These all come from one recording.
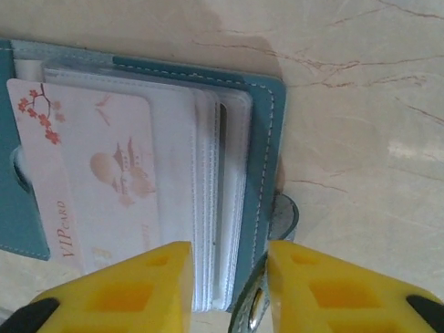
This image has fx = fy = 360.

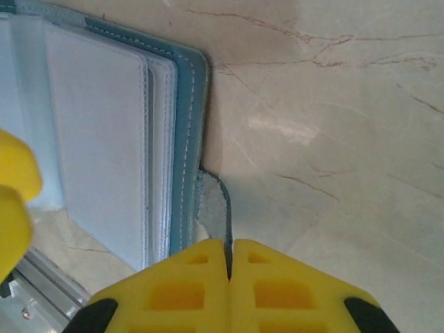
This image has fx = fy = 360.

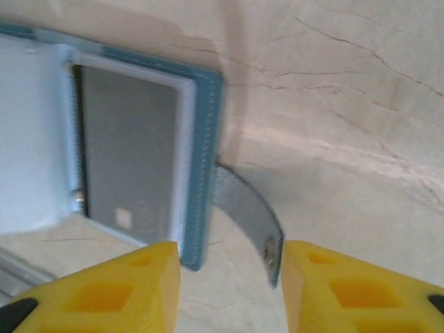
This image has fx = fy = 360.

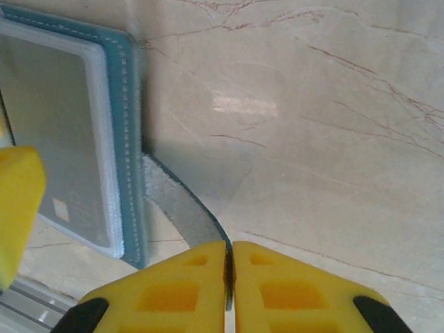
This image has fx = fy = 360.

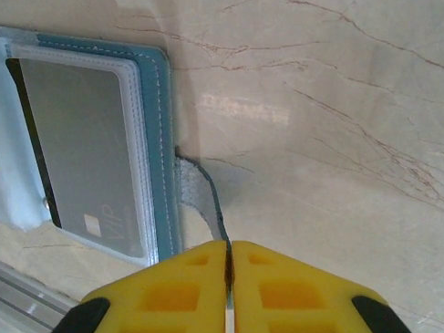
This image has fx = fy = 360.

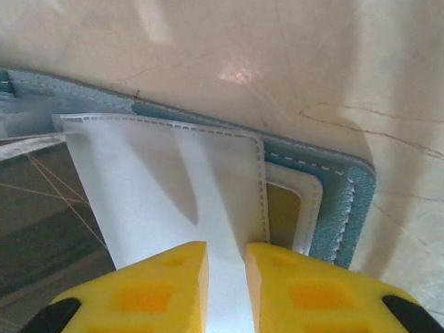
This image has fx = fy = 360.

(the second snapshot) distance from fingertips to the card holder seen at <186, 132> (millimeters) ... 40
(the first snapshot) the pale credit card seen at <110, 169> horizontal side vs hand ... left
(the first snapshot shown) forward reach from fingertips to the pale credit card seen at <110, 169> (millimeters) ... 37
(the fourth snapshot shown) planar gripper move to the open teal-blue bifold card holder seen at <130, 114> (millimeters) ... left: 32; up: 23
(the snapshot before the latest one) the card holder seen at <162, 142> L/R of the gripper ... left
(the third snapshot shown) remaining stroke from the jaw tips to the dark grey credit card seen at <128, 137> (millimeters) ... 74
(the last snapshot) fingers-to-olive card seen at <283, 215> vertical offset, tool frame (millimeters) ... up: 18
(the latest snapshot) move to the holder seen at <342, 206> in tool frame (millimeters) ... right: 24; up: 24; back: 8
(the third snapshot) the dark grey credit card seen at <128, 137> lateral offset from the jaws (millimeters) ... left: 45
